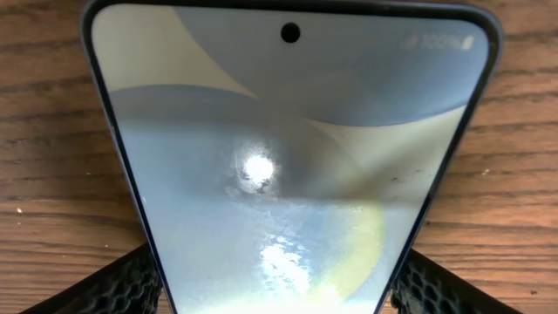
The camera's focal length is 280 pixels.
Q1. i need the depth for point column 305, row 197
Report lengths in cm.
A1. 6.8cm

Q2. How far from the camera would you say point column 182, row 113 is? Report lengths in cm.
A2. 5.8cm

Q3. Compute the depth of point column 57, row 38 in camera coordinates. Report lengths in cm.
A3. 5.7cm

